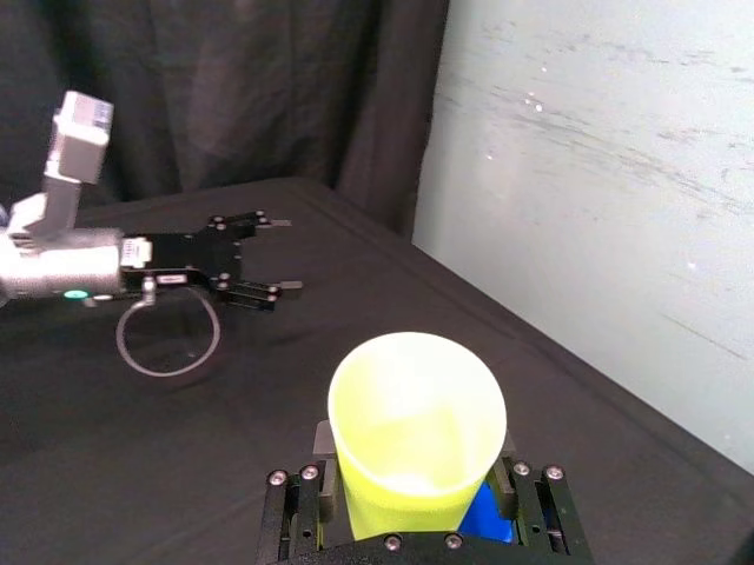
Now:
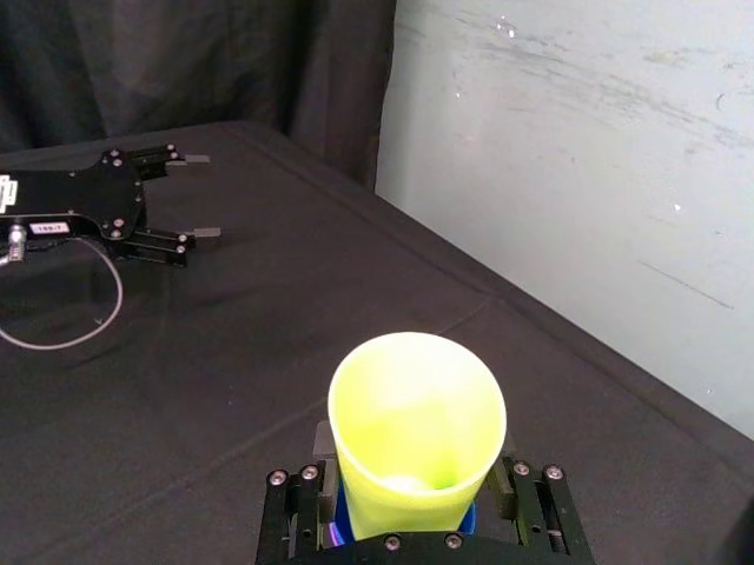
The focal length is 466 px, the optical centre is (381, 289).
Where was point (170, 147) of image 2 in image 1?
[259, 213]
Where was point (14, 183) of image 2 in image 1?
[150, 243]
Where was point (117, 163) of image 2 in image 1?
[220, 227]
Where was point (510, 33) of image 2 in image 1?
[537, 107]
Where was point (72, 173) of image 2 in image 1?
[188, 235]
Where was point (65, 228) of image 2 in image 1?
[182, 280]
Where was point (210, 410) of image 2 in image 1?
[287, 431]
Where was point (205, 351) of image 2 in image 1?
[279, 382]
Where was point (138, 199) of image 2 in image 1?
[238, 257]
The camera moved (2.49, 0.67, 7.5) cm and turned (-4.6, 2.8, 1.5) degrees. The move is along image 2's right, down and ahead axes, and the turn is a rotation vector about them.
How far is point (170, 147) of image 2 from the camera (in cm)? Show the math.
Match in image 1: (259, 213)
Lens distortion: small
Corrected for the turn = (259, 213) rotated by (4.6, -2.8, -1.5) degrees = (230, 176)
Parallax in x = 230 - 170 = 60 px
Pixels from centre = 230 - 381 = -151 px
Depth = (focal length × move right - pixels from centre × move ahead) / parallax = (466 × 2.49 - (-151) × 7.5) / 60 = (1160.34 - (-1132.5)) / 60 = 2292.84 / 60 = 38.2 cm
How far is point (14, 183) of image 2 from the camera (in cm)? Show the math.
Match in image 1: (150, 243)
Lens distortion: small
Corrected for the turn = (150, 243) rotated by (4.6, -2.8, -1.5) degrees = (116, 210)
Parallax in x = 116 - 14 = 102 px
Pixels from centre = 116 - 381 = -265 px
Depth = (focal length × move right - pixels from centre × move ahead) / parallax = (466 × 2.49 - (-265) × 7.5) / 102 = (1160.34 - (-1987.5)) / 102 = 3147.84 / 102 = 30.9 cm
